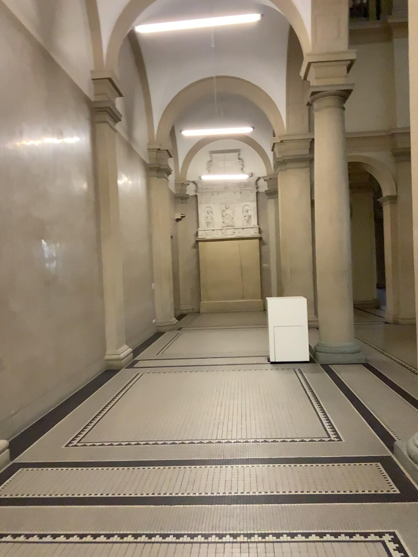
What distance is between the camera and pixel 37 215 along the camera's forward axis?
195 inches

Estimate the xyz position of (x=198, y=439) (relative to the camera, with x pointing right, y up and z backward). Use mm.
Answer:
(-102, -1419, -4051)

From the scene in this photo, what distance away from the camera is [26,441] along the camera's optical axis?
413 cm

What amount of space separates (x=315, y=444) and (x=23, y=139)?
4056 mm

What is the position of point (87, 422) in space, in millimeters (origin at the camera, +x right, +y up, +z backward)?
(-1211, -1433, -4582)

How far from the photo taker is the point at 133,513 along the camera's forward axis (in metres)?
2.87

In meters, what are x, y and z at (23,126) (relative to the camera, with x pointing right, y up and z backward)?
(-1.91, 1.55, -4.78)

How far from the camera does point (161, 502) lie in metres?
2.99

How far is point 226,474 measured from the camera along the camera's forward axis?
3346 millimetres

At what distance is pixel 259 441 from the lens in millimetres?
3932

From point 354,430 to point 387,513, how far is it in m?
1.31

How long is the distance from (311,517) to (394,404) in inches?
89.0

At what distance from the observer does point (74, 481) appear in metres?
3.37

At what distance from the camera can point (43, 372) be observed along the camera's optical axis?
192 inches

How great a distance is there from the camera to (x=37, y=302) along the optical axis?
193 inches
